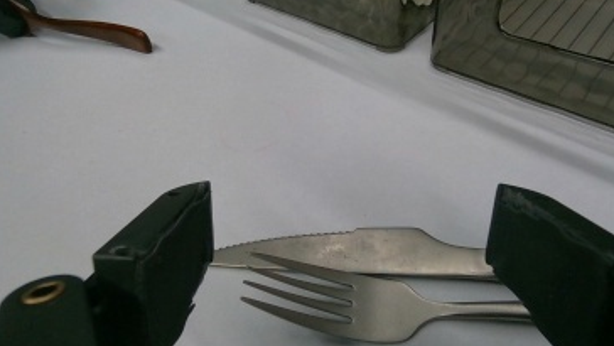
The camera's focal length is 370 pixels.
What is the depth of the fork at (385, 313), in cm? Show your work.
Physical size ≈ 2.1 cm
Opposite edges: (380, 341), (391, 281)
Size in the image = sqrt((391 - 380)^2 + (341 - 281)^2) = 61 px
Distance = focal length * physical size / size in the image = 370 * 2.1 / 61 = 12.7 cm
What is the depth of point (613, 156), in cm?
15.7
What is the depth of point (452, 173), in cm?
16.3
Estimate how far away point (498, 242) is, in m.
0.09
